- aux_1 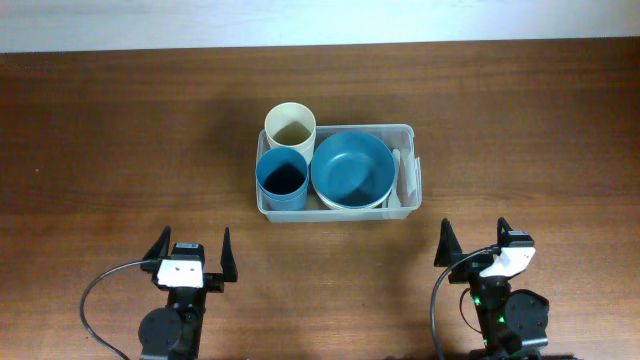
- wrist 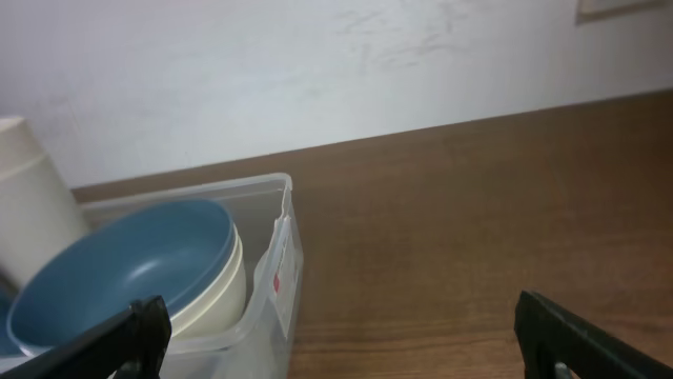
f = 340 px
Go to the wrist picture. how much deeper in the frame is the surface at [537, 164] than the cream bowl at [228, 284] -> Roughly 0.19 meters.
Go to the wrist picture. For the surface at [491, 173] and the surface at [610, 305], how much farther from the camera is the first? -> Roughly 0.19 meters.
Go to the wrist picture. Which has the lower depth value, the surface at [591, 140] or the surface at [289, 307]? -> The surface at [289, 307].
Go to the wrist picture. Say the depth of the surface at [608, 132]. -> Roughly 0.49 meters.
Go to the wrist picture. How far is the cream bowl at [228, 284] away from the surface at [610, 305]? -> Roughly 0.30 meters.
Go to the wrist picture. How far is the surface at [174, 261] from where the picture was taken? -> Roughly 0.36 meters.
